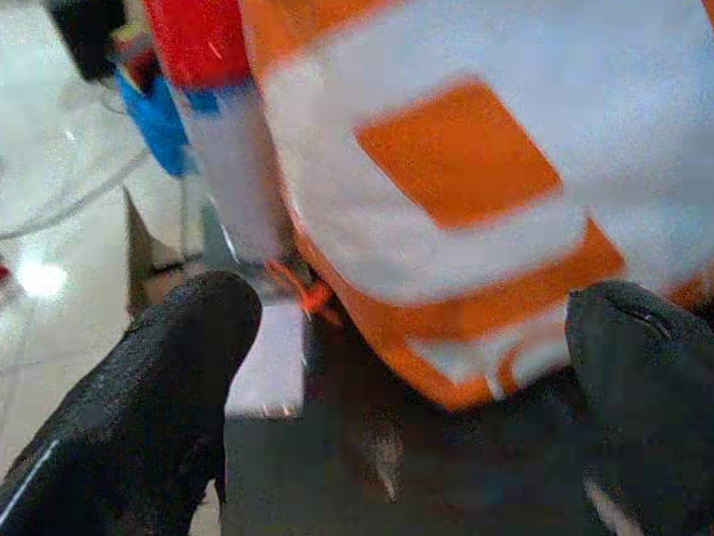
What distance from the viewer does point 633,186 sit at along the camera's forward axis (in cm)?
21.2

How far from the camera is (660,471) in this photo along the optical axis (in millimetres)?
71

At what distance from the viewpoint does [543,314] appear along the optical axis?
0.254 meters

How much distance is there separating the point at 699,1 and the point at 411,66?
99mm

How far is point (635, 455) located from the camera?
0.252 ft

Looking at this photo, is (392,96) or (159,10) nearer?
(392,96)

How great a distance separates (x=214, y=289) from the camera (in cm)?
8.8

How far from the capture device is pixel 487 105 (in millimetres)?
183

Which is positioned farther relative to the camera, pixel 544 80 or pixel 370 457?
pixel 370 457

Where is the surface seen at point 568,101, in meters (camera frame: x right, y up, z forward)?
(0.078, 0.061, 0.184)

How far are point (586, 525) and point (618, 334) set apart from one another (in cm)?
22.7

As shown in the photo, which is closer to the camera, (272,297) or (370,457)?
(370,457)

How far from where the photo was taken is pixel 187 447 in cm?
7.2

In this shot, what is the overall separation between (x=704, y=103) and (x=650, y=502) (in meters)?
0.180

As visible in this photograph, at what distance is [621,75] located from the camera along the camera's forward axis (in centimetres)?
18.1

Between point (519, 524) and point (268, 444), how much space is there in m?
0.150

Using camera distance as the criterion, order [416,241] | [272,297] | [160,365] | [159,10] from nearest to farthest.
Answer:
[160,365] < [416,241] < [159,10] < [272,297]

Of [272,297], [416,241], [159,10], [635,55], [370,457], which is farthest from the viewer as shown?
[272,297]

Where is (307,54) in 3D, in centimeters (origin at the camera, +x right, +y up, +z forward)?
(-1.9, 8.2, 19.5)

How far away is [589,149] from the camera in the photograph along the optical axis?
0.643 feet

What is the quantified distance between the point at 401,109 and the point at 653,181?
0.115 meters

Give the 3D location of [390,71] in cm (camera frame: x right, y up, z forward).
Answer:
(1.2, 7.0, 18.0)
